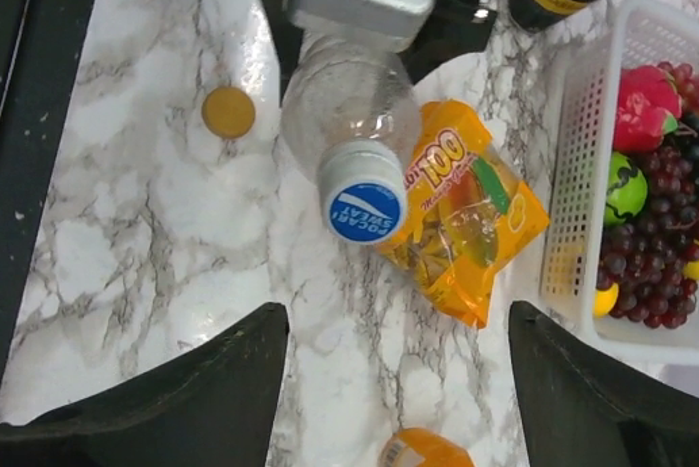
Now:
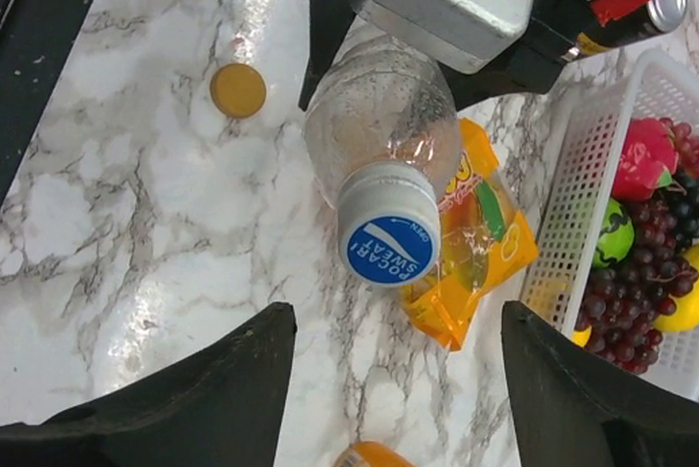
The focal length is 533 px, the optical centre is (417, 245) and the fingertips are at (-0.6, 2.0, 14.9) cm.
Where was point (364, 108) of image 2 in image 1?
[325, 98]
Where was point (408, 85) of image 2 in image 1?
[360, 70]
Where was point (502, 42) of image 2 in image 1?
[415, 21]
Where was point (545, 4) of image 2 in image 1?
out of view
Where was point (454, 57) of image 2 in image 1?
[383, 41]
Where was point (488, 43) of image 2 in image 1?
[405, 25]
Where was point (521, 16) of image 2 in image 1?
out of view
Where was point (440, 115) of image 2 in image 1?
[392, 91]
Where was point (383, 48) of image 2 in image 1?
[335, 41]
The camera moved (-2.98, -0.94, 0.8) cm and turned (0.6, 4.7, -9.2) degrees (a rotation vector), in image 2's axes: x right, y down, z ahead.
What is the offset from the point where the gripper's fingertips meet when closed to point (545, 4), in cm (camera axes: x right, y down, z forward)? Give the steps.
Match in image 1: out of view, so can't triangulate
Estimated depth ≈ 13.4 cm
Right of the camera = (x − centre x) × depth / focal length = (545 − 417) × 13.4 / 533 = 3.2 cm
Down from the camera = (y − centre y) × depth / focal length = (4 − 245) × 13.4 / 533 = -6.1 cm
From the fingertips = (right, down, depth) − fingertips = (3.2, -6.1, 13.4) − (-0.6, 2.0, 14.9) = (3.8, -8.1, -1.5) cm
Would closing now pinch that exact spot? no
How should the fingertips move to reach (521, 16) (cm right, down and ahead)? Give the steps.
Match in image 1: out of view, so can't triangulate
Estimated depth ≈ 12.9 cm
Right of the camera = (x − centre x) × depth / focal length = (521 − 417) × 12.9 / 533 = 2.5 cm
Down from the camera = (y − centre y) × depth / focal length = (16 − 245) × 12.9 / 533 = -5.5 cm
From the fingertips = (right, down, depth) − fingertips = (2.5, -5.5, 12.9) − (-0.6, 2.0, 14.9) = (3.1, -7.5, -2.0) cm
Would closing now pinch that exact spot? no
